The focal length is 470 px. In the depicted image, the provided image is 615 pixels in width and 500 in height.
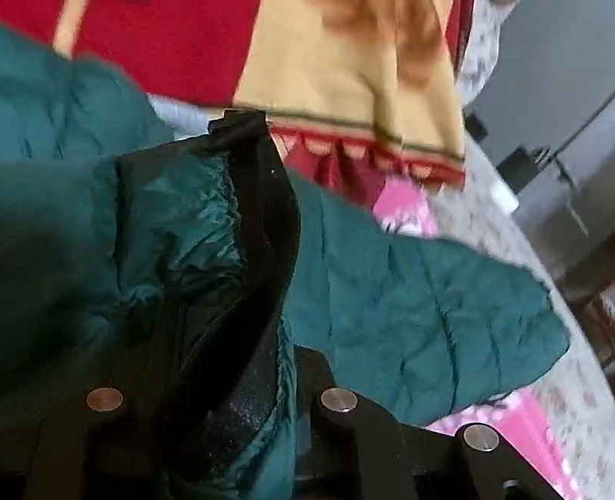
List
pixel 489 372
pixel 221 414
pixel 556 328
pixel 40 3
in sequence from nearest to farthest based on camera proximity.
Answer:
pixel 221 414, pixel 40 3, pixel 489 372, pixel 556 328

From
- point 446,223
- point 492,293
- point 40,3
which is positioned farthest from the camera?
point 446,223

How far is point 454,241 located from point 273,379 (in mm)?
356

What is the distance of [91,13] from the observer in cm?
23.4

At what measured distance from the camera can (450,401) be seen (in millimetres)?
320

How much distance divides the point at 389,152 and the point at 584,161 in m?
0.89

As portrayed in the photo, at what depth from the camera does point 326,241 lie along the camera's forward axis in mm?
268

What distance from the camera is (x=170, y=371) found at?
0.279ft

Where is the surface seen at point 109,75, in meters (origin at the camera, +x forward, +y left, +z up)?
(0.208, 0.098, 0.088)

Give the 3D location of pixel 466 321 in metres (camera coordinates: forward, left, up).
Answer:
(0.354, -0.127, -0.057)

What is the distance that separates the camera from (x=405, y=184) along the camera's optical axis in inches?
17.56

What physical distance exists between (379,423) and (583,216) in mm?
2734

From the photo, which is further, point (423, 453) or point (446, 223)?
point (446, 223)

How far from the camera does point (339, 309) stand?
0.856 feet

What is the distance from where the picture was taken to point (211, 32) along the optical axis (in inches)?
11.71

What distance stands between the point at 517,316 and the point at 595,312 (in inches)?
115.30

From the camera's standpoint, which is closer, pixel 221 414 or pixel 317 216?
pixel 221 414

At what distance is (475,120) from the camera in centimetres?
87.5

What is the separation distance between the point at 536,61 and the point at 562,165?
0.24 metres

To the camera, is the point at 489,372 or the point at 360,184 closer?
the point at 489,372

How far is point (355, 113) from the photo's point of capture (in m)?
0.39

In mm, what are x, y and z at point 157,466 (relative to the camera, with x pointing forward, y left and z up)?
(68, 23, -36)

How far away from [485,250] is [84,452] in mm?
534
